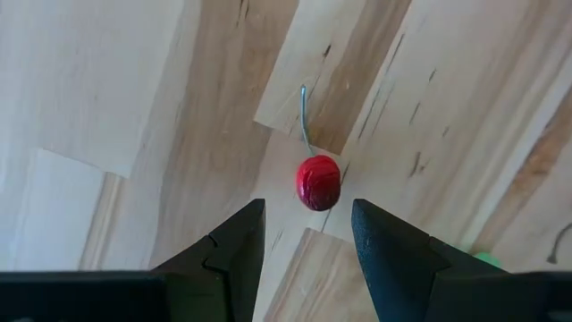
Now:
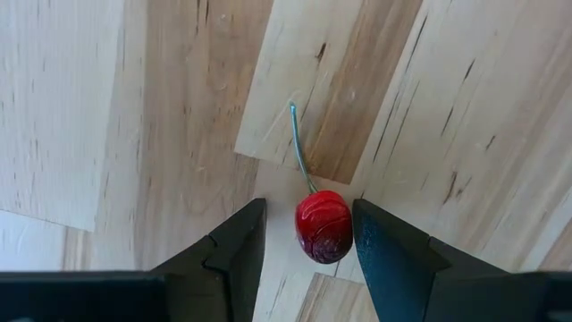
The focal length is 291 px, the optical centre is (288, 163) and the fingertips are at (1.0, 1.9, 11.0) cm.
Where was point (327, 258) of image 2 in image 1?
[320, 206]
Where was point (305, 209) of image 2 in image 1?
[305, 166]
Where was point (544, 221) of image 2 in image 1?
[484, 195]
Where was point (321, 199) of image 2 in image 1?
[318, 160]
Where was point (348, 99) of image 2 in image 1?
[343, 89]
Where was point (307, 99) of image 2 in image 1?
[313, 86]
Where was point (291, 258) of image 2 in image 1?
[289, 209]
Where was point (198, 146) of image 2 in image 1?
[226, 114]
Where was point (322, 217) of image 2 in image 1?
[318, 173]
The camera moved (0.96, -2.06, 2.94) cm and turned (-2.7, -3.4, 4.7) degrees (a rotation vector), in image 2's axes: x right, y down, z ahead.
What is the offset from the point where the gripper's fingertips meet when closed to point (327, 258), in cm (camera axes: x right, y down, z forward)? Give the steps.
In image 1: (320, 206)
Lens distortion: small
Corrected for the turn = (320, 206) rotated by (2.7, 3.4, -4.7) degrees = (340, 189)
Disparity in y = 189 - 258 = -69 px
Pixels from centre = 189 - 163 = 26 px
Depth = (focal length * move down - pixels from centre * move ahead) / disparity = (291 * (-2.06) - 26 * 2.94) / (-69) = (-599.46 - 76.44) / (-69) = -675.9 / (-69) = 9.8 cm
Right of the camera = (x - centre x) * depth / focal length = (327 - 288) * 9.8 / 291 = 1.3 cm
Down from the camera = (y - centre y) * depth / focal length = (258 - 163) * 9.8 / 291 = 3.2 cm
From the fingertips = (right, down, depth) - fingertips = (1.3, 3.2, 9.8) - (1.0, 1.9, 11.0) = (0.3, 1.3, -1.2) cm
Between the fingers? yes
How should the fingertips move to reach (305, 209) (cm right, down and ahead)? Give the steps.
In image 1: (305, 166)
Lens distortion: small
Corrected for the turn = (305, 166) rotated by (2.7, 3.4, -4.7) degrees = (322, 150)
Disparity in y = 150 - 209 = -59 px
Pixels from centre = 150 - 163 = -13 px
Depth = (focal length * move down - pixels from centre * move ahead) / disparity = (291 * (-2.06) - (-13) * 2.94) / (-59) = (-599.46 - (-38.22)) / (-59) = -561.24 / (-59) = 9.5 cm
Right of the camera = (x - centre x) * depth / focal length = (305 - 288) * 9.5 / 291 = 0.6 cm
Down from the camera = (y - centre y) * depth / focal length = (209 - 163) * 9.5 / 291 = 1.5 cm
From the fingertips = (right, down, depth) - fingertips = (0.6, 1.5, 9.5) - (1.0, 1.9, 11.0) = (-0.4, -0.4, -1.5) cm
Between the fingers? yes
